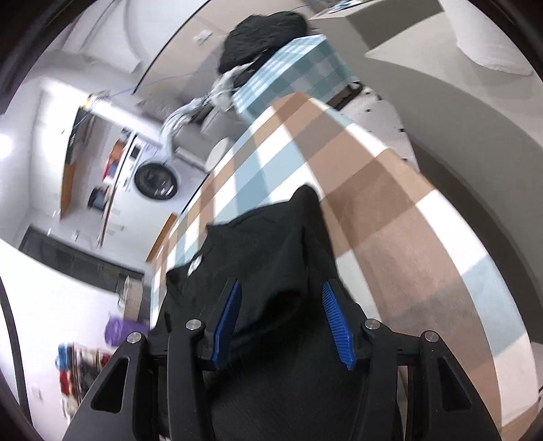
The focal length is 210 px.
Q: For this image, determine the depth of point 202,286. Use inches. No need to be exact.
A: It's about 12 inches away.
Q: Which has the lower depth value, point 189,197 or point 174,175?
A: Point 174,175 is nearer.
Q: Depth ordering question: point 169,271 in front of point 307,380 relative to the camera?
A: No.
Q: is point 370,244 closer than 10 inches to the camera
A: Yes.
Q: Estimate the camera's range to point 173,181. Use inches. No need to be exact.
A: It's roughly 81 inches from the lens.
